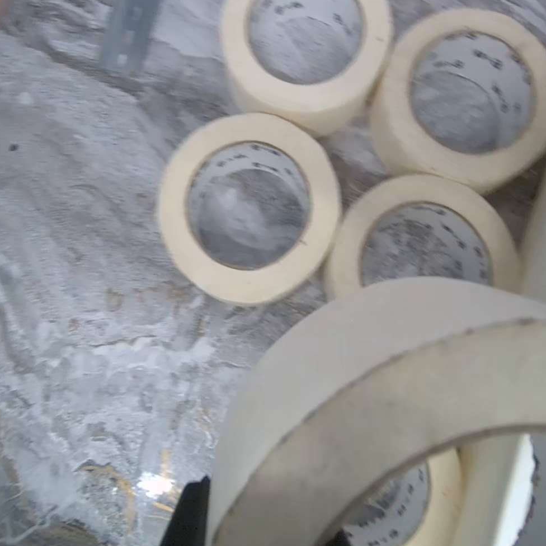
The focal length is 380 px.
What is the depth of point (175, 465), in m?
0.253
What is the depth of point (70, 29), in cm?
29.9
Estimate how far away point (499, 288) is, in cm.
22.5
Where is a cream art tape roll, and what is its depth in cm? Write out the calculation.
Pixel: (471, 43)
Edge pixels: (451, 179), (487, 11)
Span in the image = sqrt((487 - 451)**2 + (179 - 11)**2) = 172 px
Real span ~ 11.3 cm
Depth = focal length * real span / span in the image = 380 * 11.3 / 172 = 25.0 cm
